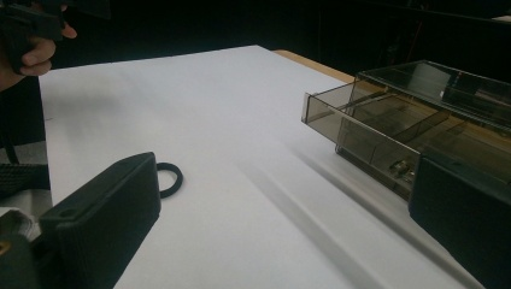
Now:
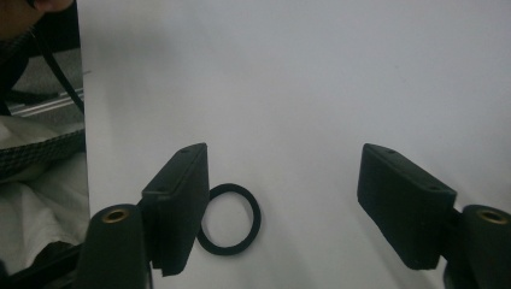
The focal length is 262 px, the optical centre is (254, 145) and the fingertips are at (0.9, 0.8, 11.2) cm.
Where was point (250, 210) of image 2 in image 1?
[175, 176]
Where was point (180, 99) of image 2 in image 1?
[126, 129]
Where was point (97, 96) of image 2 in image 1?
[58, 132]
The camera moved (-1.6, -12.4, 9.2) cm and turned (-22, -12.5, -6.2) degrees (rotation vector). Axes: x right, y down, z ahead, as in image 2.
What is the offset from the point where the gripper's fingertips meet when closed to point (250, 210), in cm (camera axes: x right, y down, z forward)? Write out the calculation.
Same point in image 1: (175, 176)
Lens distortion: small
Corrected for the turn = (175, 176) rotated by (22, 12.5, 6.2) degrees = (236, 68)
Shift in y = 68 − 210 = -142 px
Pixels from centre = 68 − 145 = -77 px
Depth = (focal length × move down − pixels from centre × move ahead) / shift = (262 × (-12.4) − (-77) × 9.2) / (-142) = (-3248.8 − (-708.4)) / (-142) = -2540.4 / (-142) = 17.9 cm
Right of the camera = (x − centre x) × depth / focal length = (250 − 254) × 17.9 / 262 = -0.3 cm
Down from the camera = (y − centre y) × depth / focal length = (210 − 145) × 17.9 / 262 = 4.4 cm
Offset = (right, down, depth) − fingertips = (-0.3, 4.4, 17.9) − (0.9, 0.8, 11.2) = (-1.2, 3.6, 6.7) cm
Is that point where the fingertips would close? no
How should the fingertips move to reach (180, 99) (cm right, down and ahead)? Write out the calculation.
Same point in image 1: (126, 129)
Lens distortion: small
Corrected for the turn = (126, 129) rotated by (22, 12.5, 6.2) degrees = (190, 14)
Shift in y = 14 − 99 = -85 px
Pixels from centre = 14 − 145 = -131 px
Depth = (focal length × move down − pixels from centre × move ahead) / shift = (262 × (-12.4) − (-131) × 9.2) / (-85) = (-3248.8 − (-1205.2)) / (-85) = -2043.6 / (-85) = 24.0 cm
Right of the camera = (x − centre x) × depth / focal length = (180 − 254) × 24.0 / 262 = -6.8 cm
Down from the camera = (y − centre y) × depth / focal length = (99 − 145) × 24.0 / 262 = -4.2 cm
Offset = (right, down, depth) − fingertips = (-6.8, -4.2, 24.0) − (0.9, 0.8, 11.2) = (-7.7, -5.0, 12.8) cm
Is that point where the fingertips would close? no
